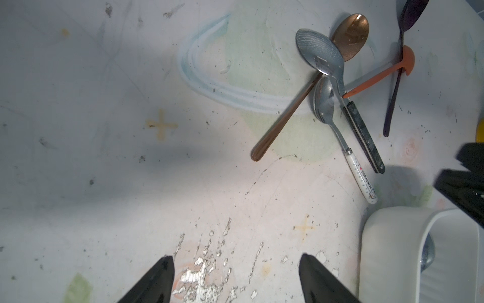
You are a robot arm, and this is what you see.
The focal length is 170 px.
<question>If the gripper is at the image centre, which way, left or right, must it move in the image to get away from the box at (387, 249)?</question>
<answer>Left.</answer>
<question>If I widen the canvas only on the side where the white-handled spoon at (360, 175) lies relative to the gripper, do I extend the left or right edge?</question>
<answer>Right.</answer>
<question>If someone accidentally deleted half the image and the part of the box at (387, 249) vanished, which half went, left or right?</question>
<answer>Right.</answer>
